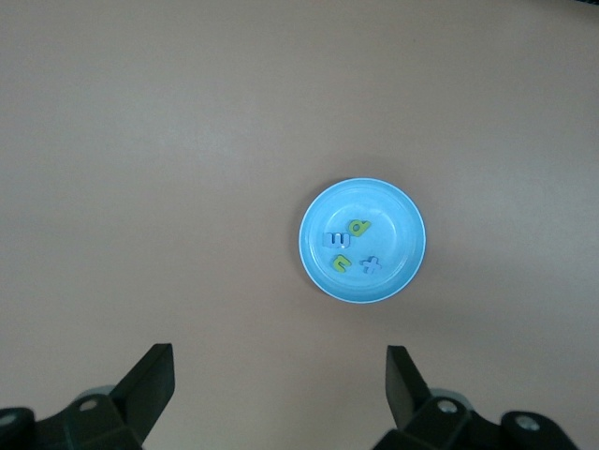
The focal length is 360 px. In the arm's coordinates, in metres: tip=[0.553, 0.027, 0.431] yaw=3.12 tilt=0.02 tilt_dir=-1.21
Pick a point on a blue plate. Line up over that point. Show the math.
Blue plate: at (362, 238)
Going straight down, the gripper lands at: (298, 250)
Gap right in the image ≈ 0.105 m
Gap up in the image ≈ 0.015 m
Image right, in the arm's axes = (cos(yaw), sin(yaw)) = (cos(3.12), sin(3.12)) = (-1.000, 0.022)
Image up, in the arm's axes = (-sin(yaw), cos(yaw)) = (-0.022, -1.000)
Move = gap right × image right + gap up × image up = 0.105 × (-1.000, 0.022) + 0.015 × (-0.022, -1.000) = (-0.105, -0.013) m
New position = tip + move = (0.553, 0.027) + (-0.105, -0.013) = (0.448, 0.014) m
Distance to move = √((-0.105)² + (-0.013)²) = 0.106 m
Lined up already (within 0.02 m)? 0.106 ≥ 0.02, so no
